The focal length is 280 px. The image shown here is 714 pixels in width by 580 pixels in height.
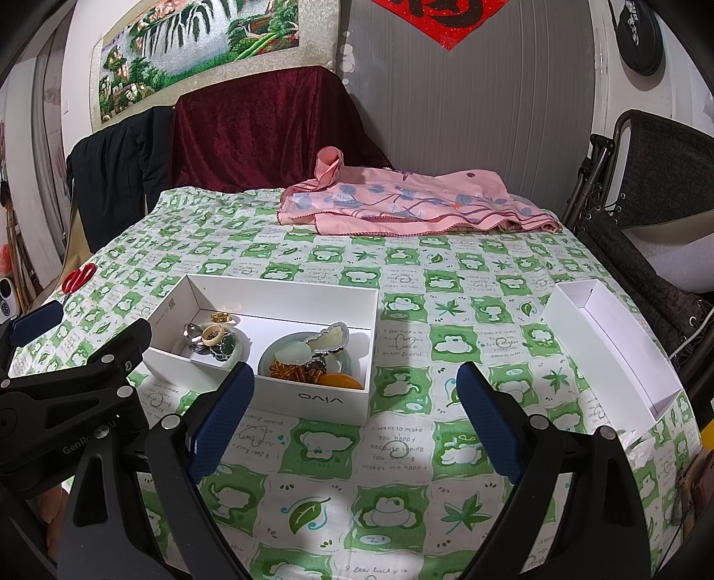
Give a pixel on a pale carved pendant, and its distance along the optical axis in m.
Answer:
(328,337), 0.207 m

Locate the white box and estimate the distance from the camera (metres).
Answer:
(312, 397), 0.151 metres

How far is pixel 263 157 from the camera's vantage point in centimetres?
53.6

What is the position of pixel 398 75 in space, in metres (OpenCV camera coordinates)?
(0.114, -0.577, 0.551)

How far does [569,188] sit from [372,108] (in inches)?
25.29

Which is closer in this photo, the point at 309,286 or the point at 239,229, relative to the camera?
the point at 309,286

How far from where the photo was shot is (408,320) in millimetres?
251

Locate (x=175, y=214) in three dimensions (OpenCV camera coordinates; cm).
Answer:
(-40.3, -17.8, 50.2)

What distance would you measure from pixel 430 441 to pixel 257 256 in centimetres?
29.2

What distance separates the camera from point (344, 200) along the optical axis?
455 millimetres

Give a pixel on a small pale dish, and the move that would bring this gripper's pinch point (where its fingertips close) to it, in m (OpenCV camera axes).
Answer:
[238,346], offset (-0.097, 0.007, 0.080)

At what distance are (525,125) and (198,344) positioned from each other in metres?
0.872

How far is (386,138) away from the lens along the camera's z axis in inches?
26.06

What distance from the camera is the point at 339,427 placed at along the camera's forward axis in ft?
0.544

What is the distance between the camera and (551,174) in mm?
610

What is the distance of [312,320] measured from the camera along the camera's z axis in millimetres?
239

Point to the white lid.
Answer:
(611, 347)

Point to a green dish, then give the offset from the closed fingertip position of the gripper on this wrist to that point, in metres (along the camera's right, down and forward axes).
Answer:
(268, 354), offset (-0.070, 0.012, 0.077)

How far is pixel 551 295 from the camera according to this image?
0.232 metres

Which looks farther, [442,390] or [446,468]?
[442,390]

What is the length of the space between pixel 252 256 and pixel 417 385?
259 millimetres

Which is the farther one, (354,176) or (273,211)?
(354,176)

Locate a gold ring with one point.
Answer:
(221, 318)
